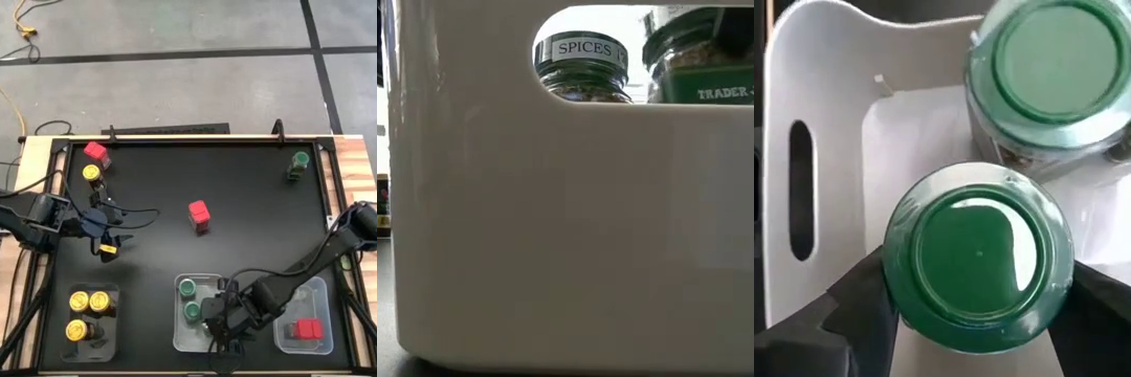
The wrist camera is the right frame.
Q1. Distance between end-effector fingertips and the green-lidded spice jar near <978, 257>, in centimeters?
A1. Roughly 2.8cm.

